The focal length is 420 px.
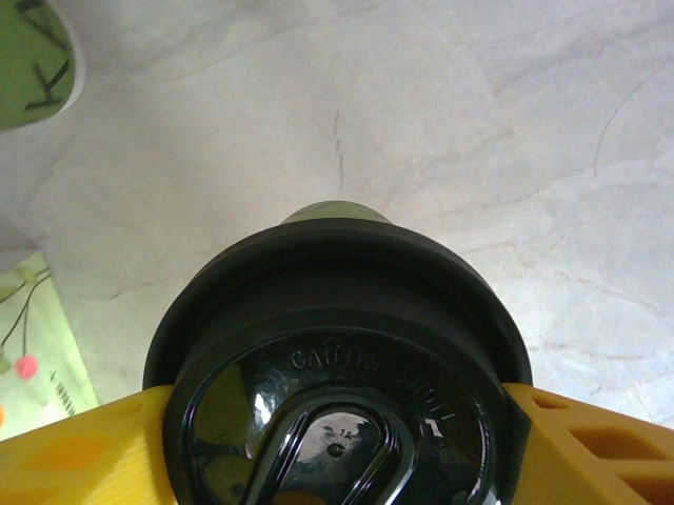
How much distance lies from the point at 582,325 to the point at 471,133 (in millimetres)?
146

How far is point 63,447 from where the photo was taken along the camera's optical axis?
0.070m

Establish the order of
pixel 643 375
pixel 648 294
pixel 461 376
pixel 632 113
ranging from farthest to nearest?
pixel 643 375
pixel 648 294
pixel 632 113
pixel 461 376

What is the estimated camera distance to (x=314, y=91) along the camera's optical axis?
0.213 m

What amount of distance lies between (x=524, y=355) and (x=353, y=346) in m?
0.042

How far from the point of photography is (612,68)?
0.204m

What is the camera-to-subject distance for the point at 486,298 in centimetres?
8.4

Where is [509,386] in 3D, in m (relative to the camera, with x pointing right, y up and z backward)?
(0.037, -0.028, -0.086)

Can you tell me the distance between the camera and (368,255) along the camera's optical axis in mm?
81

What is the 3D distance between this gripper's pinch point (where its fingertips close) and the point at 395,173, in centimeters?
16.0

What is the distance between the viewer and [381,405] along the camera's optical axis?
74 mm

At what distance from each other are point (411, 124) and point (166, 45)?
0.131m

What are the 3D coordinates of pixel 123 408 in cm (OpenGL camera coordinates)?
(-4.0, -3.0, -7.9)

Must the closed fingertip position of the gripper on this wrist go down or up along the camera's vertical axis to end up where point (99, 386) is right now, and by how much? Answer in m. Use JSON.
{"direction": "down", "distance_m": 0.061}

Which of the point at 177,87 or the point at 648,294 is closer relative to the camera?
the point at 177,87

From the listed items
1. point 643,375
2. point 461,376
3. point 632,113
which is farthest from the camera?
point 643,375

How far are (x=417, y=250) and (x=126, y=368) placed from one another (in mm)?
274

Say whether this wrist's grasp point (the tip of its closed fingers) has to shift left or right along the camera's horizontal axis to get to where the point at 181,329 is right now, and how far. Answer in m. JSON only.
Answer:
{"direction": "left", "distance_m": 0.033}

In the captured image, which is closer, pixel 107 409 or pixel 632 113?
pixel 107 409

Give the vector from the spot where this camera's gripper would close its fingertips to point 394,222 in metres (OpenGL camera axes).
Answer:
(0.034, 0.053, -0.146)

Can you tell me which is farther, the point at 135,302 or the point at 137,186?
the point at 135,302

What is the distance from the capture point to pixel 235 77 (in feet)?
0.693

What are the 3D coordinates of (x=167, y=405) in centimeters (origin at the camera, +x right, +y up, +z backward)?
(-3.1, -2.9, -7.8)

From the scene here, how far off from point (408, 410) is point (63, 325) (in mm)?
273

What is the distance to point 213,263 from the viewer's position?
8.2cm

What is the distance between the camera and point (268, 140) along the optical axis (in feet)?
0.732

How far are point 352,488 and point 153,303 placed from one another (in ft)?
0.723
